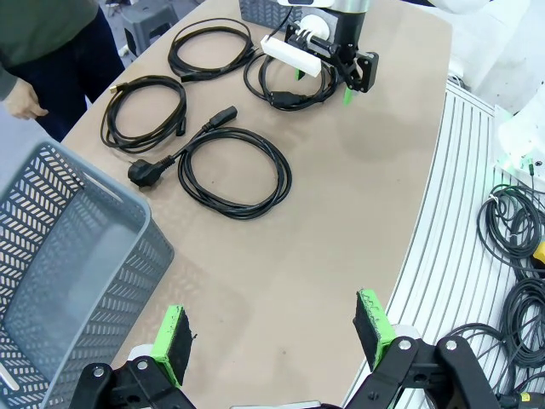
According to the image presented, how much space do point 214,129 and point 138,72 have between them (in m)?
0.236

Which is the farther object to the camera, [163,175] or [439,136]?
[439,136]

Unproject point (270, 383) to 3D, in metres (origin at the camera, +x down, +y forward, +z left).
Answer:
(0.215, 0.333, 0.000)

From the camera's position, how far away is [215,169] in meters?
0.442

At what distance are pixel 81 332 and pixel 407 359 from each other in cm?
27.5

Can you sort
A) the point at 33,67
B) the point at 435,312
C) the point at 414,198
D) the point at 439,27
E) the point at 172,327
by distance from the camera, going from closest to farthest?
the point at 172,327 → the point at 414,198 → the point at 435,312 → the point at 33,67 → the point at 439,27

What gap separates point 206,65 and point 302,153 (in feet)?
0.865

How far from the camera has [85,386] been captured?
0.071 m

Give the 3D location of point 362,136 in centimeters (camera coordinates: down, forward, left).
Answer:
(-11.4, 47.1, -14.7)

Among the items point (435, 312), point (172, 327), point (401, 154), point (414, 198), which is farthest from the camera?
point (435, 312)

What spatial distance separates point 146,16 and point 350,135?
4.816 feet

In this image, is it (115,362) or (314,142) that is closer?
(115,362)

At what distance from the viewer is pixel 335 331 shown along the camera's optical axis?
14.12 inches

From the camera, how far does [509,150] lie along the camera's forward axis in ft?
2.049

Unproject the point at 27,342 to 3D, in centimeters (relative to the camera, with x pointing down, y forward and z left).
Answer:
(20.4, 32.7, 36.8)

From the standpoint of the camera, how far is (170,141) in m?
0.461

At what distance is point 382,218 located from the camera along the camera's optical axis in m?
0.419

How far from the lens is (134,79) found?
1.620 feet

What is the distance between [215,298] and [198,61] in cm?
43.1

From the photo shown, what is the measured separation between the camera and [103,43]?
727mm

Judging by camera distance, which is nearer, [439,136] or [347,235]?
[347,235]

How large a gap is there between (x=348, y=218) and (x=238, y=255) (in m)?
0.160

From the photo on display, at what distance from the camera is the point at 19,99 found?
0.494 meters
